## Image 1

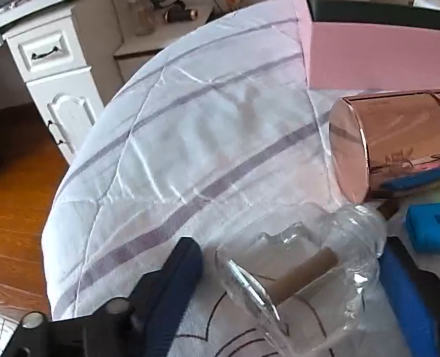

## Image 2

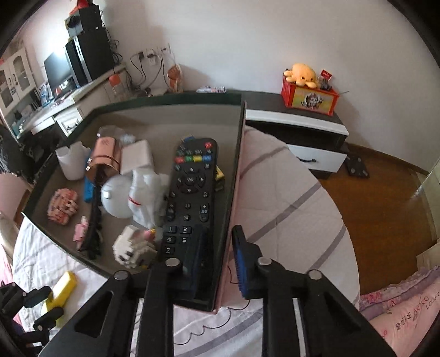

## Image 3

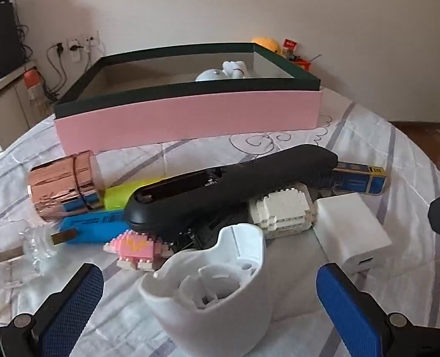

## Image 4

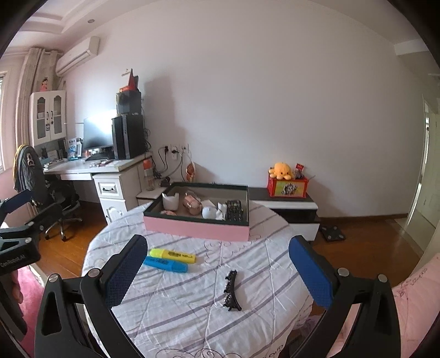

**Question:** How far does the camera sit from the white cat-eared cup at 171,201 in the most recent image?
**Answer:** 51.5 centimeters.

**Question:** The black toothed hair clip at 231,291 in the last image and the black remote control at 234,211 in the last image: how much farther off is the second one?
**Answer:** The gap is 22.1 centimeters.

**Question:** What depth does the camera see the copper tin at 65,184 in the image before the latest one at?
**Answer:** Around 15.7 centimeters.

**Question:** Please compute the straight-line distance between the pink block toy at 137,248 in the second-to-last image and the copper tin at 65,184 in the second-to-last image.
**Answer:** I'd say 7.5 centimeters.

